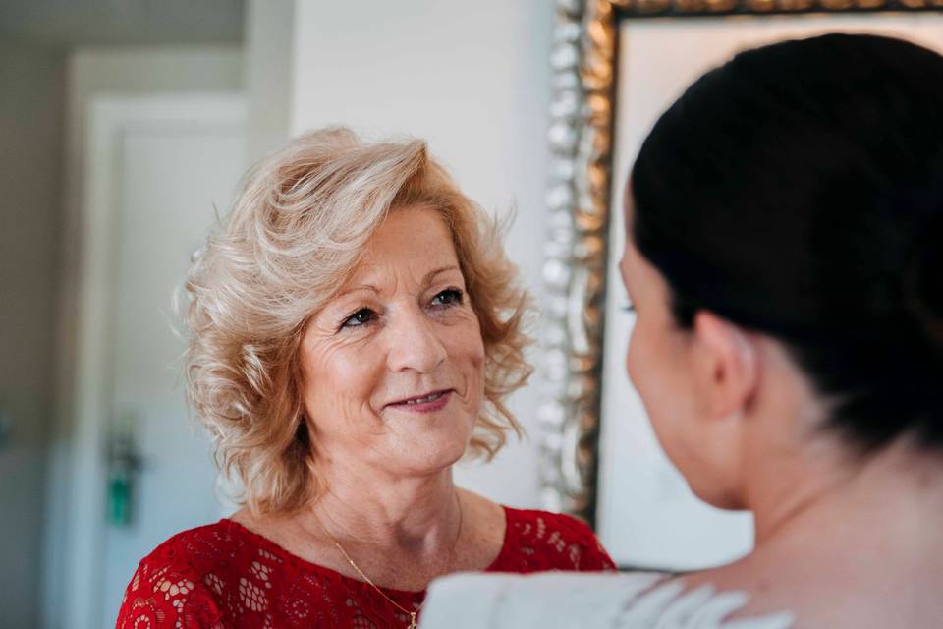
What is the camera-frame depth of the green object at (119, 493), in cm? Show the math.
Opposite edges: (120, 468), (120, 526)
True size across the line of sight ≈ 23.7 cm
Apparent size = 526 - 468 = 58 px
Focal length ≈ 1020 px
Distance from the camera = focal length × true size / apparent size = 1020 × 23.7 / 58 = 416.8 cm
